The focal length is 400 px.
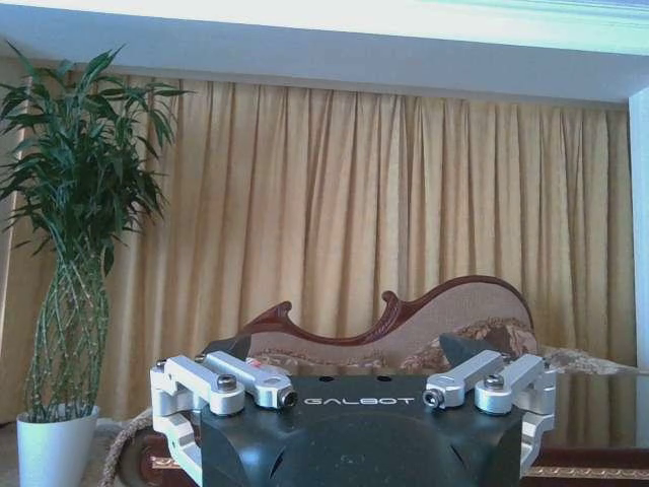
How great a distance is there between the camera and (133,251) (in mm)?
2601

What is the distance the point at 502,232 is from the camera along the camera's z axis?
9.252ft

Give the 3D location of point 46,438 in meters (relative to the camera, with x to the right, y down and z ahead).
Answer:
(-1.242, 0.843, 1.759)

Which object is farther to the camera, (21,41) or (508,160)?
(508,160)

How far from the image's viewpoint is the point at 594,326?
2.814 metres

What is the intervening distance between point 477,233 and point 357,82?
1339mm

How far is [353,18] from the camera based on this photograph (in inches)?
78.76

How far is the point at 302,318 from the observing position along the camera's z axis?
8.702 ft

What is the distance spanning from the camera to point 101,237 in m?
1.970

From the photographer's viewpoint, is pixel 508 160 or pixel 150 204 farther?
pixel 508 160

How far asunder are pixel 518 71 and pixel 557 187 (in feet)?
3.178

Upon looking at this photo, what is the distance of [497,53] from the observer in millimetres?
2142

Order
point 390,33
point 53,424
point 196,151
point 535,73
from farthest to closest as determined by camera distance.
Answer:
point 196,151 > point 535,73 > point 390,33 > point 53,424

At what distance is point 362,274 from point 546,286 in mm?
1339

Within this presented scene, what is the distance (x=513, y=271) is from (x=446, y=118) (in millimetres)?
1190

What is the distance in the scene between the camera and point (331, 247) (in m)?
2.722

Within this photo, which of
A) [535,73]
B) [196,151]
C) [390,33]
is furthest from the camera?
[196,151]

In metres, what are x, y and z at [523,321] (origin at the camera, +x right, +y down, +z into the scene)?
(1.069, 0.392, 2.154)

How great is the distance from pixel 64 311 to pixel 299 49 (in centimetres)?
181.6

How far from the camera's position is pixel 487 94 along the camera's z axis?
9.215 ft

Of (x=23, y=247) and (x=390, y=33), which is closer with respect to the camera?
(x=390, y=33)

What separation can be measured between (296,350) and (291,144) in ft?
4.743

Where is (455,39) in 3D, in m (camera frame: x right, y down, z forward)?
(0.663, -1.073, 2.033)
